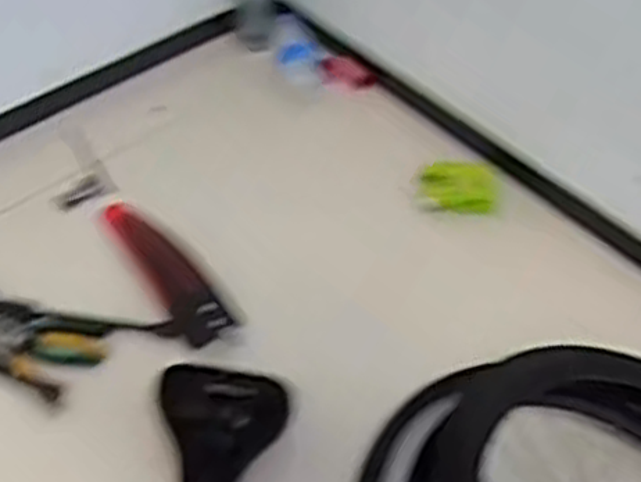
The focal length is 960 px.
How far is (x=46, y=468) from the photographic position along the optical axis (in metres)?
1.041

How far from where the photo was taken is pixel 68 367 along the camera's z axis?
112.8cm

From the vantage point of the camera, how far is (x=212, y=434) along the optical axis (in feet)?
3.410

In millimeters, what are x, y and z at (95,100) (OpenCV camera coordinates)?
(-331, -206, 1381)

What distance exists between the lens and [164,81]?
54.98 inches

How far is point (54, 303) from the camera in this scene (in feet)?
3.982

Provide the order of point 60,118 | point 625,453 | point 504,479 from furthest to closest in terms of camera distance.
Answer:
1. point 60,118
2. point 625,453
3. point 504,479

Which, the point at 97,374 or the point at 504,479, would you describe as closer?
the point at 504,479

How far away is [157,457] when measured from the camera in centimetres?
104.8

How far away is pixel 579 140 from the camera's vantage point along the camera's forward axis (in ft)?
4.403

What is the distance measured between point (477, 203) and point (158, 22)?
0.575 metres

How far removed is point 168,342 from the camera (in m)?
1.167

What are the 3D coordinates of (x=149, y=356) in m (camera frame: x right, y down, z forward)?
(-0.206, 0.138, 1.146)

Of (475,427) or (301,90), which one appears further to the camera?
(301,90)

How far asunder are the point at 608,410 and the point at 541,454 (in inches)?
5.17

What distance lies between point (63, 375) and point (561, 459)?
571 mm

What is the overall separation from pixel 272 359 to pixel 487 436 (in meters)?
0.264

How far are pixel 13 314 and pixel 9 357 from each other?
0.222 feet

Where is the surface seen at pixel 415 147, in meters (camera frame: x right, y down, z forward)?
(0.141, -0.138, 1.427)

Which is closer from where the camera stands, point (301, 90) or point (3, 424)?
point (3, 424)

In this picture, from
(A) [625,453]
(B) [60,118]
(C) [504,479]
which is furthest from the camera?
(B) [60,118]

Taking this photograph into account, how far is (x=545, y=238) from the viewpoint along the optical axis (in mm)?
1359

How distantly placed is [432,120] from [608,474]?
0.579 meters
